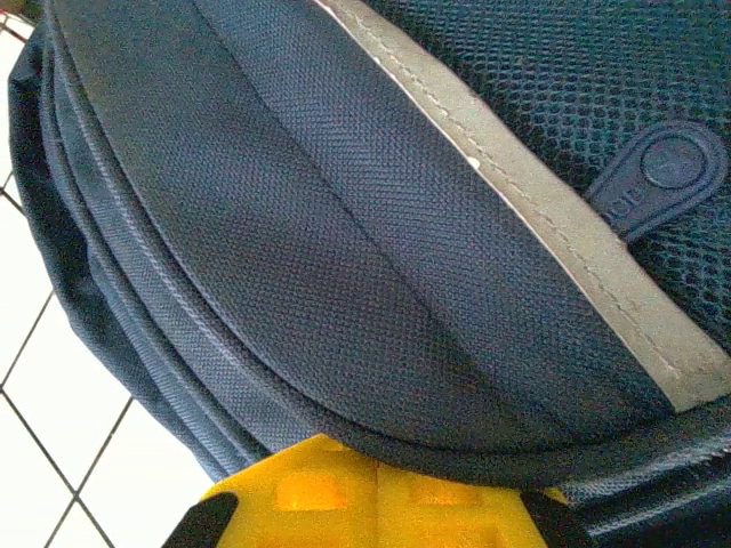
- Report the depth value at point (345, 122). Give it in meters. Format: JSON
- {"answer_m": 0.085}
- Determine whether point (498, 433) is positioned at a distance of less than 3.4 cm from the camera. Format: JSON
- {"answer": false}
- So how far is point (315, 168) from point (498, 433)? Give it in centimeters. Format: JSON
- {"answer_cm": 5.8}
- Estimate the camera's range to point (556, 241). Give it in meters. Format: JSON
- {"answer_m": 0.070}
